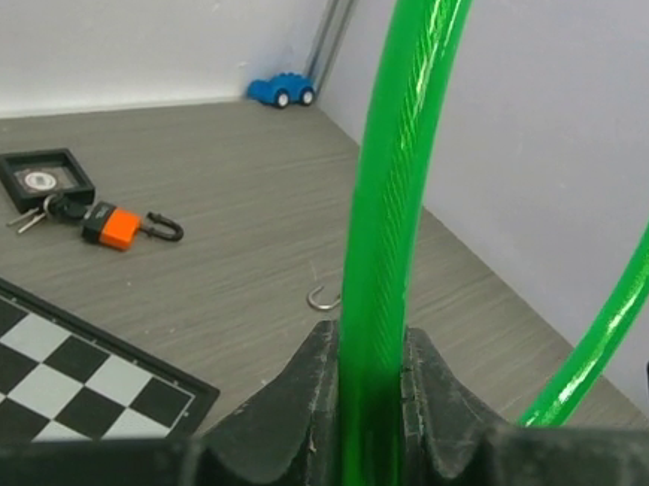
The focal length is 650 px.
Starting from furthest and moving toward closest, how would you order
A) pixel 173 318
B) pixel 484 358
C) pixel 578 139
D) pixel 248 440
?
pixel 578 139, pixel 484 358, pixel 173 318, pixel 248 440

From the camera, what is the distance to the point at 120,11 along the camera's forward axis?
0.752m

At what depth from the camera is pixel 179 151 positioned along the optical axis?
2.556ft

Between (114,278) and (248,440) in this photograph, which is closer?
(248,440)

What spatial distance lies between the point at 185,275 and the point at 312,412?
1.820ft

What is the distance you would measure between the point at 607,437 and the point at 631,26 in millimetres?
742

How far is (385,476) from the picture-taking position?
109 millimetres

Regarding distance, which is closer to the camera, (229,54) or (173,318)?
(173,318)

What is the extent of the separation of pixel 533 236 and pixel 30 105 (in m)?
0.607

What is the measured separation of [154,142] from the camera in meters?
0.776

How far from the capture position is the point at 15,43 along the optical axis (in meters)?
0.704

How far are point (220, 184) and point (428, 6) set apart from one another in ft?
2.215

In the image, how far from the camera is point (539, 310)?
77.9 cm

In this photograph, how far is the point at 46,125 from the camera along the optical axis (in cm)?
73.2

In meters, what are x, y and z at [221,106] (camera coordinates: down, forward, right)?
(-0.184, 0.890, -0.136)

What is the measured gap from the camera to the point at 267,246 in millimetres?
700

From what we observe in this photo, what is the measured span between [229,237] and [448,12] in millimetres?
606

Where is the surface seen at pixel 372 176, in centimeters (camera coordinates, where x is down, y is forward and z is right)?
(-1.1, 10.4, 0.8)

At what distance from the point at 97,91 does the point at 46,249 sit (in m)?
0.275

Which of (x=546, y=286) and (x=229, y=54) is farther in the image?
(x=229, y=54)

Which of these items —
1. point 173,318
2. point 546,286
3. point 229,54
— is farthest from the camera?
point 229,54

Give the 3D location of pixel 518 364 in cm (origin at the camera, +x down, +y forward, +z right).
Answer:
(13.4, 69.1, 21.4)

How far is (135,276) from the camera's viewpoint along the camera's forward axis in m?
0.607
